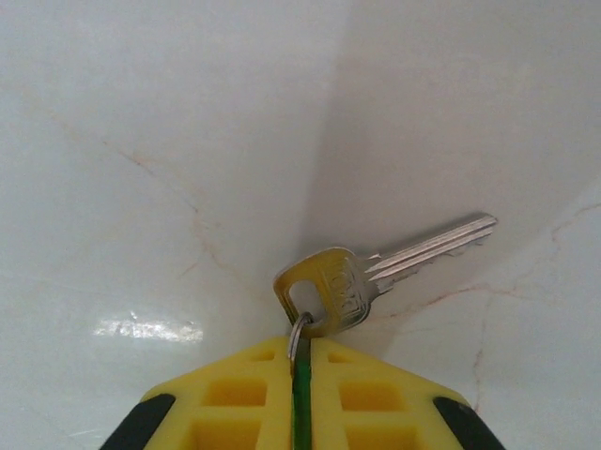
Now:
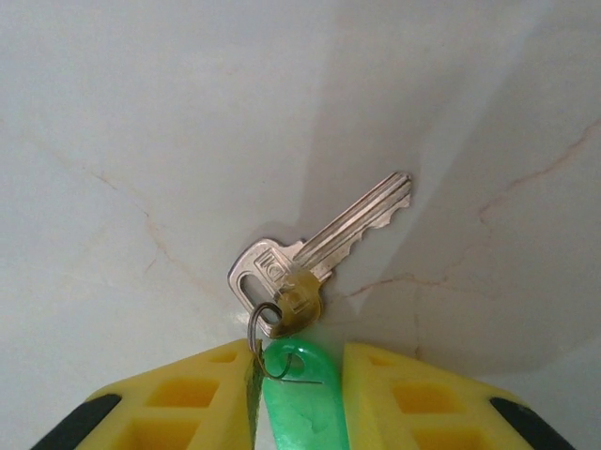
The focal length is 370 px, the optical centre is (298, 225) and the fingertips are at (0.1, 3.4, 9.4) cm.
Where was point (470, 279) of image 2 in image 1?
[534, 290]
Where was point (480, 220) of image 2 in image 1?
[549, 239]
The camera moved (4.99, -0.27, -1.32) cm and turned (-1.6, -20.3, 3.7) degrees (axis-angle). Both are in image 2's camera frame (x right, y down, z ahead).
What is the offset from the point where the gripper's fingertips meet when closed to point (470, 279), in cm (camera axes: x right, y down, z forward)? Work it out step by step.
In image 1: (534, 290)
Lens distortion: small
Corrected for the turn = (534, 290) rotated by (1.6, 20.3, -3.7) degrees = (789, 276)
Shift in x = 789 - 470 = 319 px
Pixels from centre = 789 - 298 = 491 px
Depth = (focal length * move right - pixels from centre * move ahead) / shift = (370 * 4.99 - 491 * (-1.32)) / 319 = (1846.3 - (-648.12)) / 319 = 2494.42 / 319 = 7.8 cm
Right of the camera = (x - centre x) * depth / focal length = (470 - 298) * 7.8 / 370 = 3.6 cm
Down from the camera = (y - centre y) * depth / focal length = (279 - 225) * 7.8 / 370 = 1.1 cm
From the fingertips = (right, down, depth) - fingertips = (3.6, 1.1, 7.8) - (0.1, 3.4, 9.4) = (3.5, -2.3, -1.6) cm
Between the fingers? no
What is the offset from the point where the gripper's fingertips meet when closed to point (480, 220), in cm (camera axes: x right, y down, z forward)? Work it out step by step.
In image 1: (549, 239)
Lens distortion: small
Corrected for the turn = (549, 239) rotated by (1.6, 20.3, -3.7) degrees = (816, 204)
Shift in x = 816 - 480 = 336 px
Pixels from centre = 816 - 298 = 518 px
Depth = (focal length * move right - pixels from centre * move ahead) / shift = (370 * 4.99 - 518 * (-1.32)) / 336 = (1846.3 - (-683.76)) / 336 = 2530.06 / 336 = 7.5 cm
Right of the camera = (x - centre x) * depth / focal length = (480 - 298) * 7.5 / 370 = 3.7 cm
Down from the camera = (y - centre y) * depth / focal length = (220 - 225) * 7.5 / 370 = -0.1 cm
From the fingertips = (right, down, depth) - fingertips = (3.7, -0.1, 7.5) - (0.1, 3.4, 9.4) = (3.6, -3.5, -1.9) cm
Between the fingers? no
